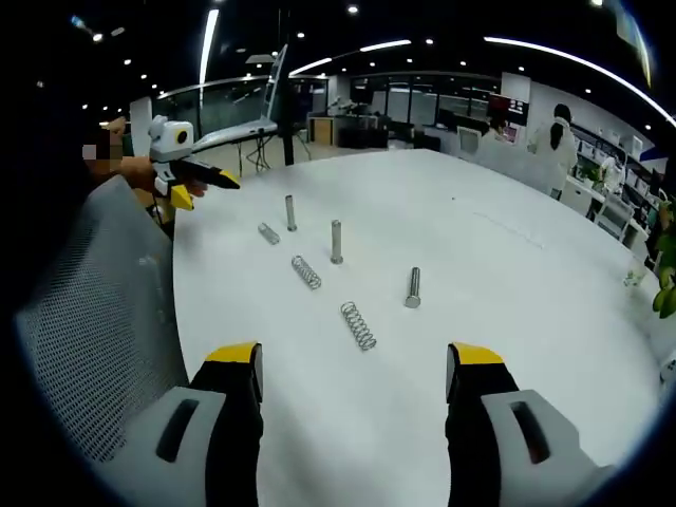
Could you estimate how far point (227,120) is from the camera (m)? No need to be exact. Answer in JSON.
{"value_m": 3.98}
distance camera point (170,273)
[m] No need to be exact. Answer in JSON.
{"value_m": 0.30}
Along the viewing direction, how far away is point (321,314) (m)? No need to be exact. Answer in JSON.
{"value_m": 0.23}
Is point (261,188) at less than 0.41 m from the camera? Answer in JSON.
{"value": false}
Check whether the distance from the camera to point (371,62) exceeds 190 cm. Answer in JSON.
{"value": true}
